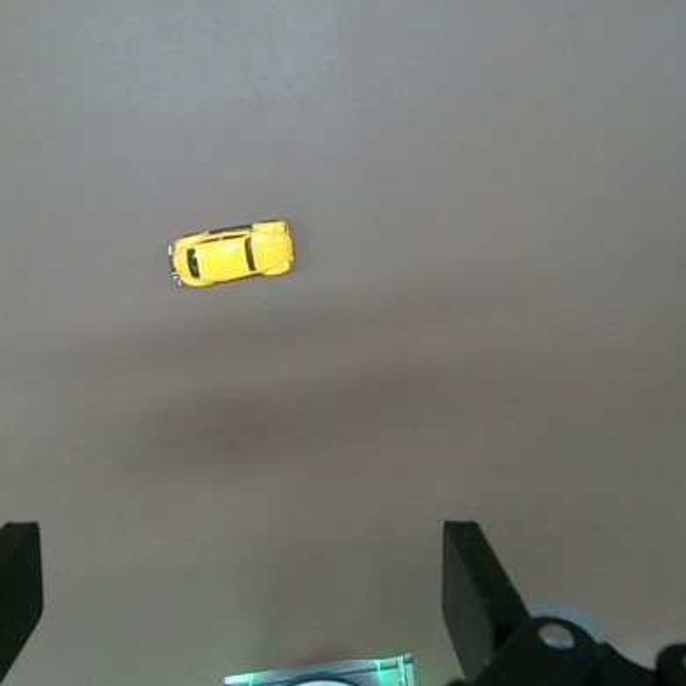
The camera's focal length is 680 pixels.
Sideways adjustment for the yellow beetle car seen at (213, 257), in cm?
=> Left: 5.3cm
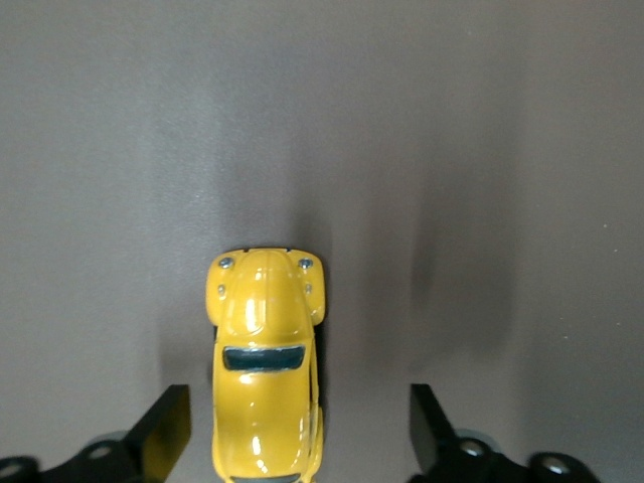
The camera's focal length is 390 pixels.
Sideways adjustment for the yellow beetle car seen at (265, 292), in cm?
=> Left: 1.2cm
